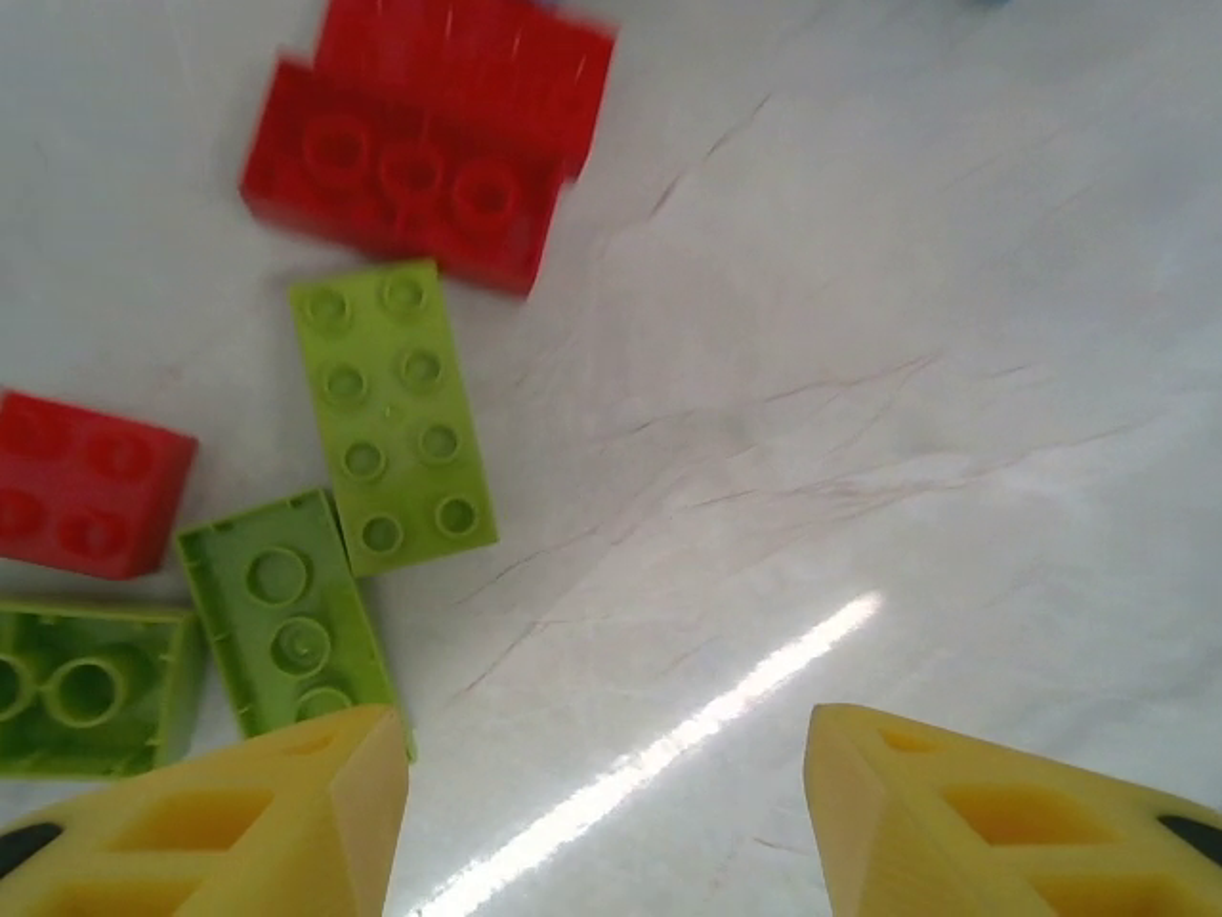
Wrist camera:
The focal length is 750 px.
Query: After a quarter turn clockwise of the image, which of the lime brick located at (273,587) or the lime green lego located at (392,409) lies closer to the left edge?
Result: the lime brick
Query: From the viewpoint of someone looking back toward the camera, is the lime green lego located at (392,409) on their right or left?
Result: right
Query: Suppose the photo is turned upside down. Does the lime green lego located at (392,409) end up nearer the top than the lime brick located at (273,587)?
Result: no
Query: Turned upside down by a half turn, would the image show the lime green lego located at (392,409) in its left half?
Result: no
